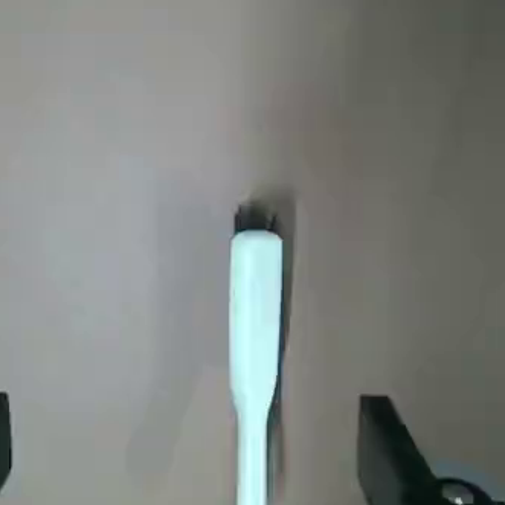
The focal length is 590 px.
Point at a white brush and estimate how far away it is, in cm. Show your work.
Position in the image: (255, 246)
Edge pixels: (233, 388), (274, 389)
Size in the image = √((274 - 233)² + (389 - 388)²) = 41 px
Actual size ≈ 3.1 cm
Depth = focal length · actual size / size in the image = 590 · 3.1 / 41 = 44.6 cm
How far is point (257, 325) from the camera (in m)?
0.443
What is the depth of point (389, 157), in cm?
46.7
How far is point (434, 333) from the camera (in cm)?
49.8
